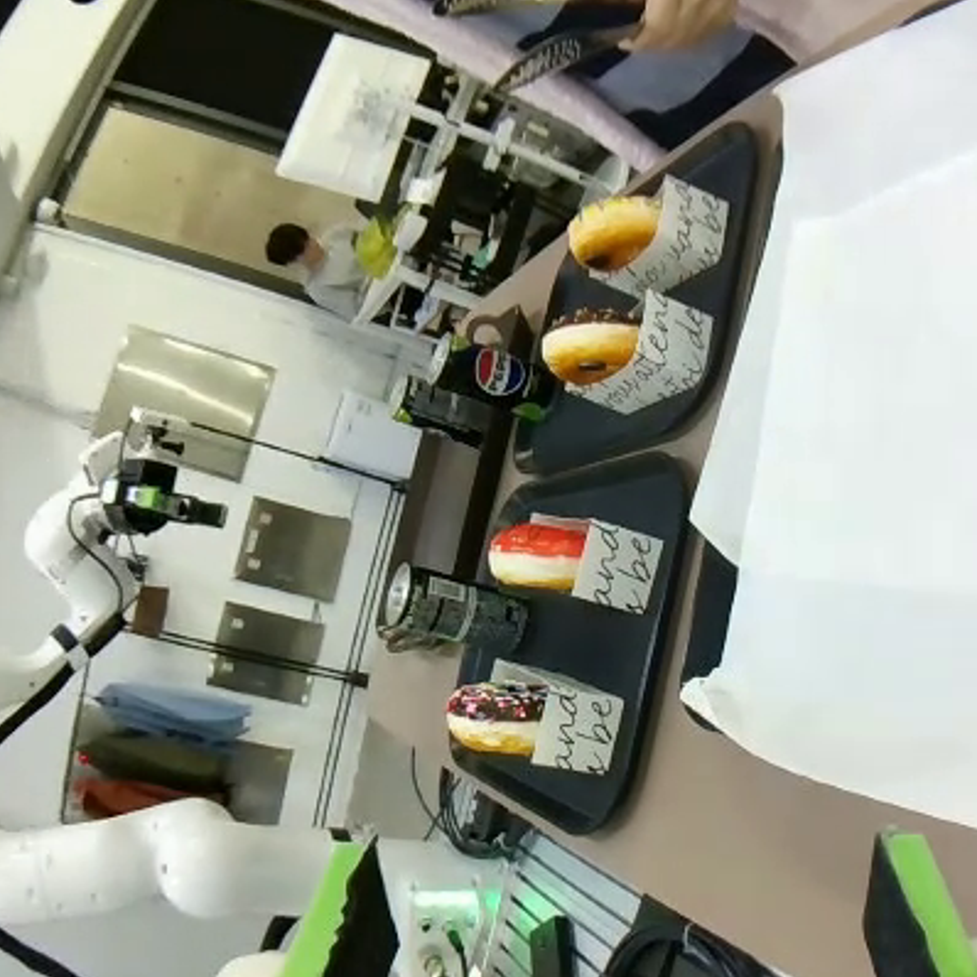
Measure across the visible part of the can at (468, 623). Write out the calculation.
Actual size ≈ 11.9 cm
Edges: (384, 599), (518, 638)
Apparent size = sqrt((518 - 384)^2 + (638 - 599)^2) = 140 px
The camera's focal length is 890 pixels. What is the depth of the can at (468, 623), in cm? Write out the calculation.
Depth = focal length * actual size / apparent size = 890 * 11.9 / 140 = 75.7 cm
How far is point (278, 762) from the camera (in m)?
3.823
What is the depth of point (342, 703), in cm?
396.0
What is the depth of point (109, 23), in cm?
307.0
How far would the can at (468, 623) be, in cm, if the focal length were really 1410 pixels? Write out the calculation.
Depth = focal length * actual size / apparent size = 1410 * 11.9 / 140 = 119.8 cm
